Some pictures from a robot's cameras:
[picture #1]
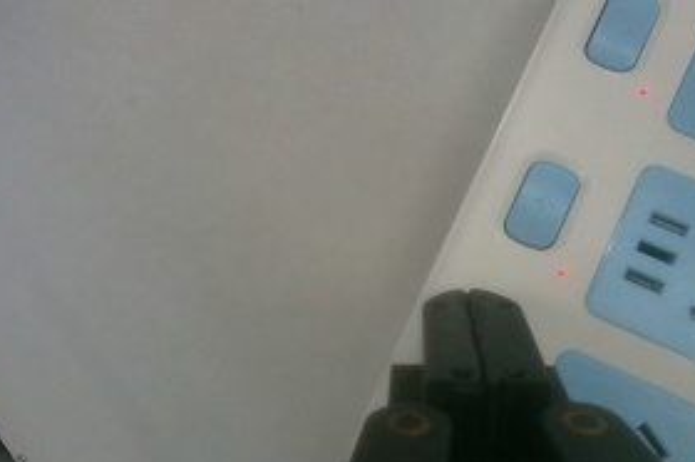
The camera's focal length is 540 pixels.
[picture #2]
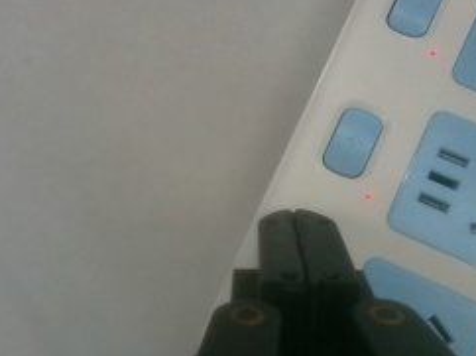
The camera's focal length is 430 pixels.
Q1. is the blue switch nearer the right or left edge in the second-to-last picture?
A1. Right

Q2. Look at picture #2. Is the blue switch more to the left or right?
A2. Right

